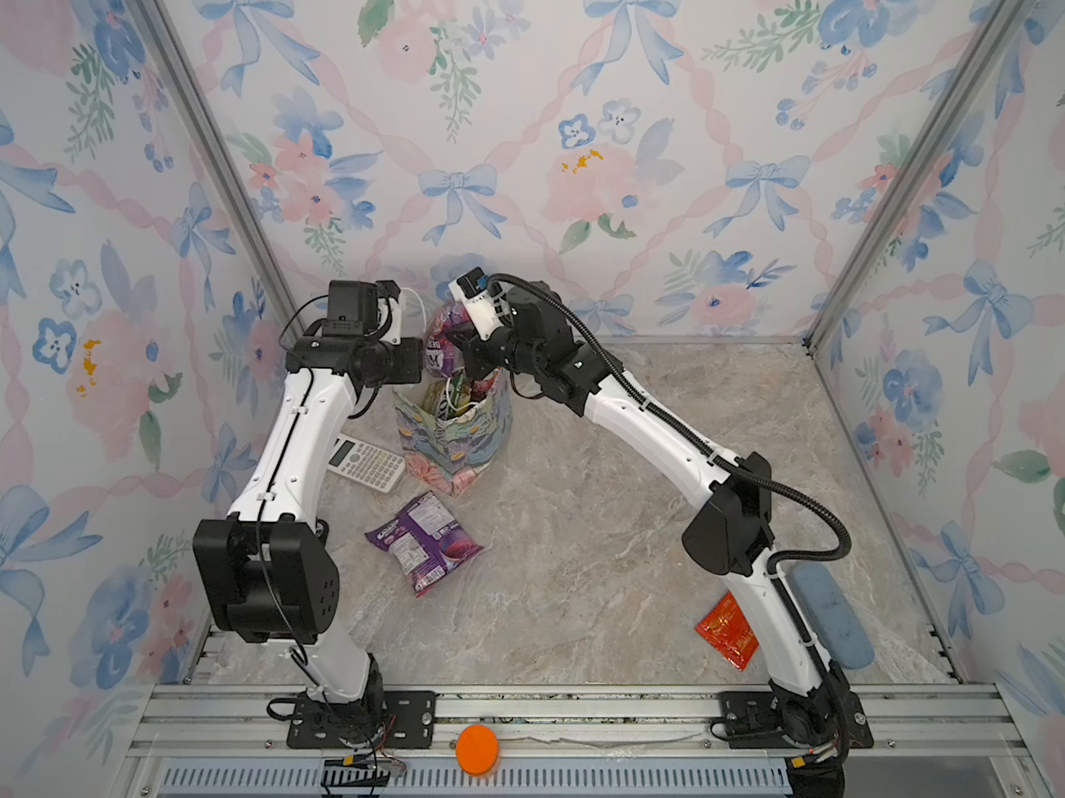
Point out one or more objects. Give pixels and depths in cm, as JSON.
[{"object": "white calculator", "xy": [378, 468], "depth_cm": 99.8}]
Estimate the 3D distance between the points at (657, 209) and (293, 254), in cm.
73.1
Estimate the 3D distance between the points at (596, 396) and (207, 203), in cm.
77.2
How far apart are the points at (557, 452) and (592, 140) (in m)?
0.566
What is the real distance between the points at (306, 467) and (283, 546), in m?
0.080
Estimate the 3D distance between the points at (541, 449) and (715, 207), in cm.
57.2
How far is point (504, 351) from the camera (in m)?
0.728
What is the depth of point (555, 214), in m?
1.031
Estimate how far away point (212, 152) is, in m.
0.891
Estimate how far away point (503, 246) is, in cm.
108.4
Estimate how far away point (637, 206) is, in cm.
102.2
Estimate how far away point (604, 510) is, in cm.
96.7
